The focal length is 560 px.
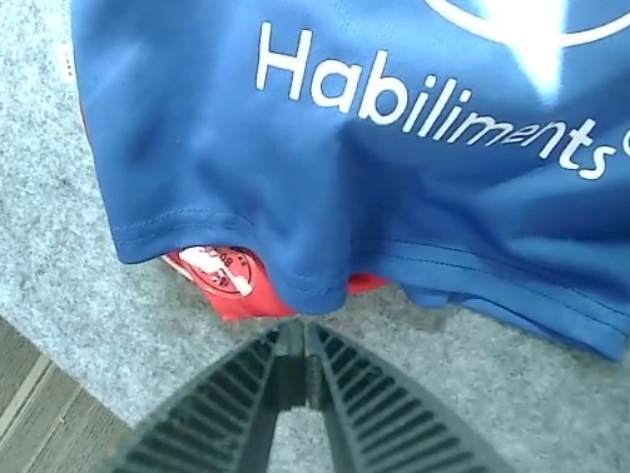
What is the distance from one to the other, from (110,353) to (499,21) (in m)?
0.227

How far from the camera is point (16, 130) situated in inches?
11.38

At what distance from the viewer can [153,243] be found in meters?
0.226

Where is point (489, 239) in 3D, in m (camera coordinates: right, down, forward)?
(0.067, 0.001, 0.216)

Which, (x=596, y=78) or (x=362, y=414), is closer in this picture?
(x=362, y=414)

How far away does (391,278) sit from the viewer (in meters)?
0.219

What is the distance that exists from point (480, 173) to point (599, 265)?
6.2cm

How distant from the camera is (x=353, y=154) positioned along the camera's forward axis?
0.171 meters

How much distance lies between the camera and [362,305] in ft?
0.817

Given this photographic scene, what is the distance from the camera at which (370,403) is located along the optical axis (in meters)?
0.103

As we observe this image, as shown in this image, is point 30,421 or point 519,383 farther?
point 30,421

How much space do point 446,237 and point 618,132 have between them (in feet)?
0.227

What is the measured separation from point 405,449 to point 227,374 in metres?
0.040

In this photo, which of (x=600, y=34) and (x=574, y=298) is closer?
(x=600, y=34)

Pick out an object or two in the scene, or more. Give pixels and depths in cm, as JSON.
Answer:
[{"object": "red shirt", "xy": [228, 277], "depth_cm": 24.0}]

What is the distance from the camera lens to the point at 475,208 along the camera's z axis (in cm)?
20.6

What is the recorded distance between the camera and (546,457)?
229 mm

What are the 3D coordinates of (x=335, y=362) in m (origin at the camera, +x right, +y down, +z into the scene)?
(0.004, 0.026, 0.117)
